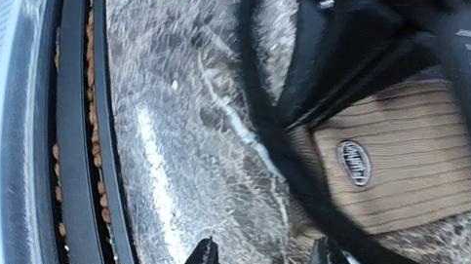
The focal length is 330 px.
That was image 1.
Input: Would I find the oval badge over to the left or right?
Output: Right
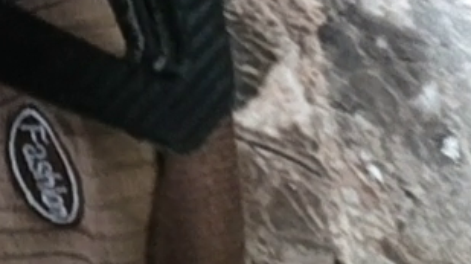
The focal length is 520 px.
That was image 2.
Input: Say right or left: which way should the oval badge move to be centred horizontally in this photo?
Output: Right
